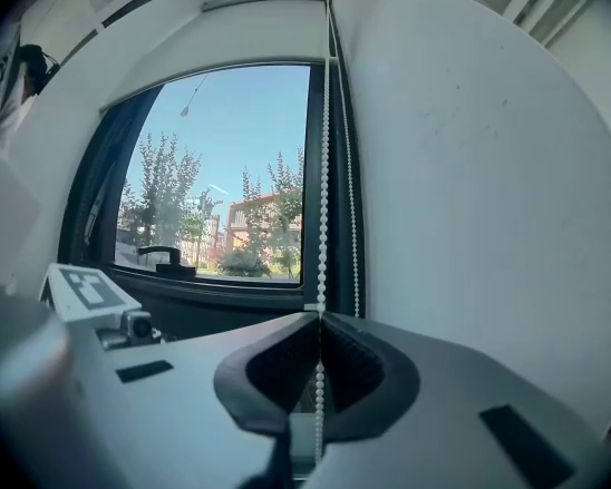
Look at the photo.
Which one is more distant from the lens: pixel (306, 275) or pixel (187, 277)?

pixel (187, 277)

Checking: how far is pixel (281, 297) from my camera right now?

9.9 inches

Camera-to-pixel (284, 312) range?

9.8 inches

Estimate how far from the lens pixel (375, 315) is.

7.4 inches

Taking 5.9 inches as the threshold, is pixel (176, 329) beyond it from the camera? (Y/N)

Y

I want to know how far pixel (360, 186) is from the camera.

8.9 inches

